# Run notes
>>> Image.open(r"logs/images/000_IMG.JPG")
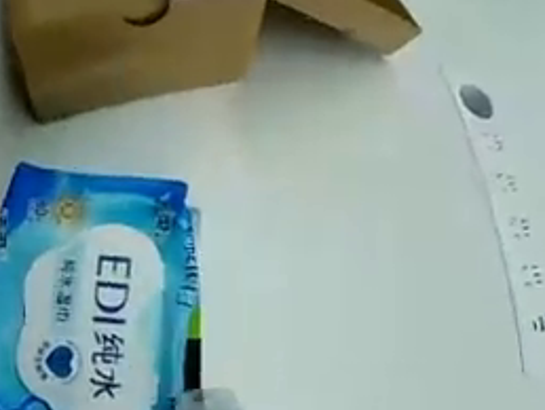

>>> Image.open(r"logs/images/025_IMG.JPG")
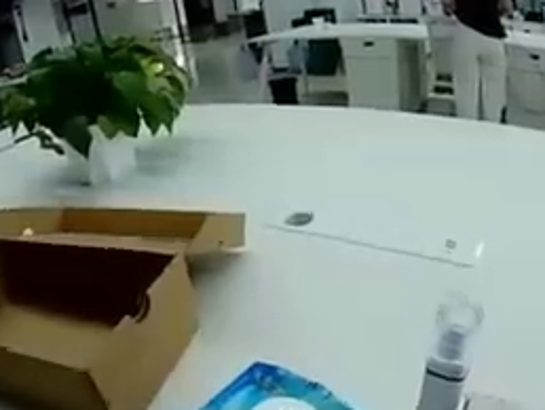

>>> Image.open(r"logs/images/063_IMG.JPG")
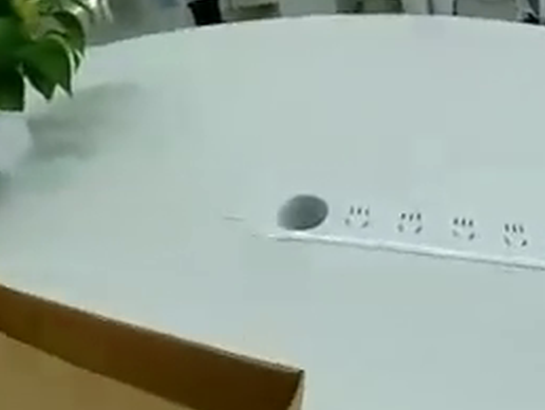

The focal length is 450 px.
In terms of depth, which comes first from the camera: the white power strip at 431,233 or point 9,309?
point 9,309

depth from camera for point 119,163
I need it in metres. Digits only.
0.490

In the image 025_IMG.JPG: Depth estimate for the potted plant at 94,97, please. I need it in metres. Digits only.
0.741

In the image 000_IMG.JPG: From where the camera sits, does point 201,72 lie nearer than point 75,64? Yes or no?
No

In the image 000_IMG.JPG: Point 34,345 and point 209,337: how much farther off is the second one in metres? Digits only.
0.060

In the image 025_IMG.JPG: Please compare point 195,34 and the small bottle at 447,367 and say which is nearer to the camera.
small bottle at 447,367

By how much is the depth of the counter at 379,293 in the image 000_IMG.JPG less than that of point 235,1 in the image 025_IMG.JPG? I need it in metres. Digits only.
5.622

